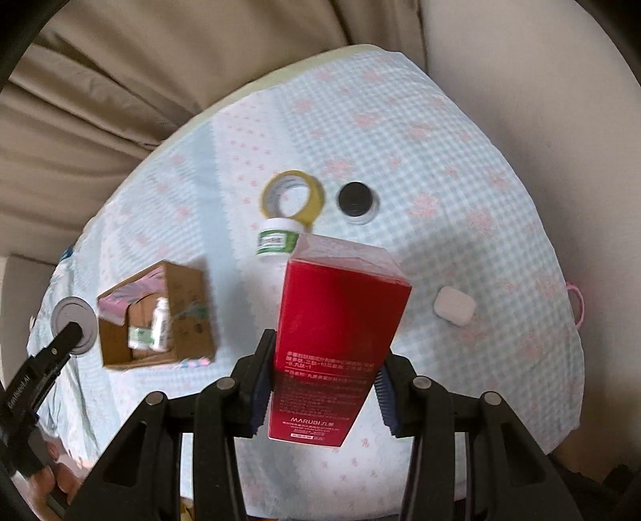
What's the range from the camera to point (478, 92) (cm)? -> 37.2
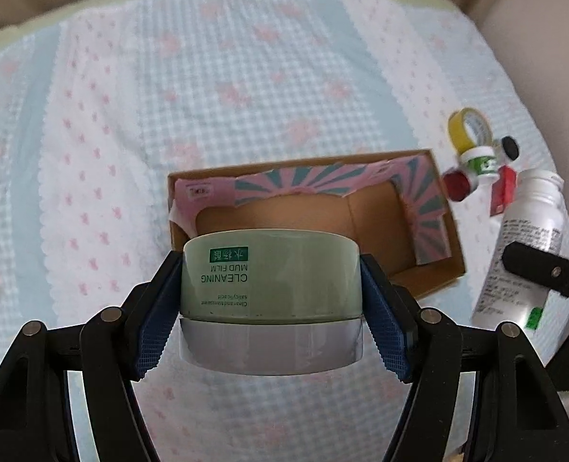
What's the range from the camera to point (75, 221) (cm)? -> 30.3
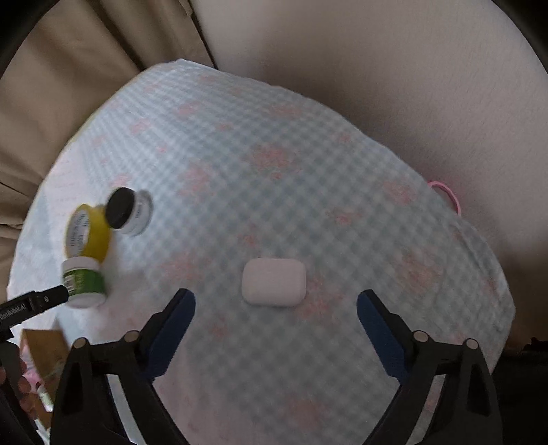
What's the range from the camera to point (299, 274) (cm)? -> 17.4
